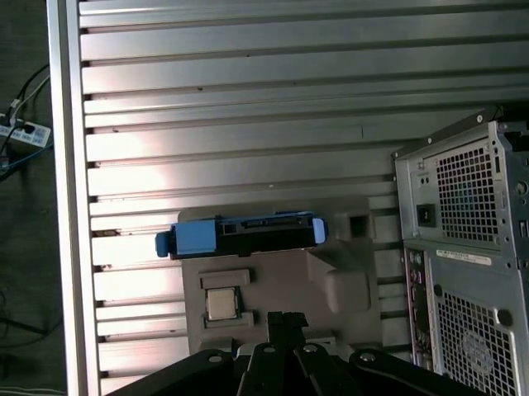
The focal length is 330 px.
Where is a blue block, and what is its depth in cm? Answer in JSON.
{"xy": [195, 235], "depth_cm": 21.7}
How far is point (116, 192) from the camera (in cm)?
37.7
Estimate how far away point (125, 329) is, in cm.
37.1
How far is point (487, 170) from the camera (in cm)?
24.7
